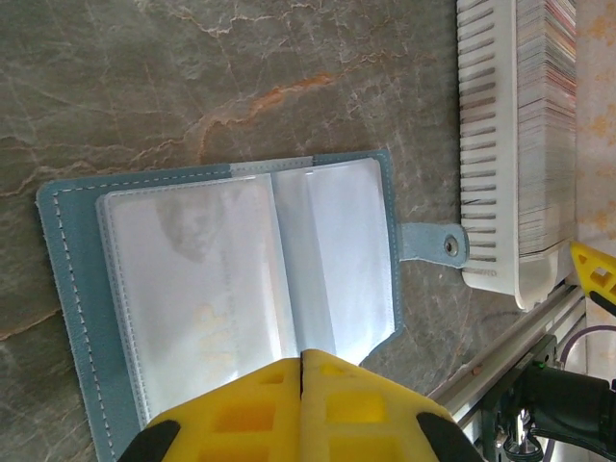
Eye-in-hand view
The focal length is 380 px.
[request] Find how much the teal wallet at x=221, y=279 is above or below the end effector axis, per the wrist camera. [centimetres] Digits only. Positive means up.
[reply] 0.2
[request] Exercise: find the lateral displacement from the fingertips to the teal wallet at x=221, y=279. [centimetres] Digits only. Use signs: + is right.
[reply] -2.9
[request] How far in the gripper's pointing direction does the teal wallet at x=221, y=279 lie beyond the fingertips, in centimetres? Digits only.
[reply] 3.8
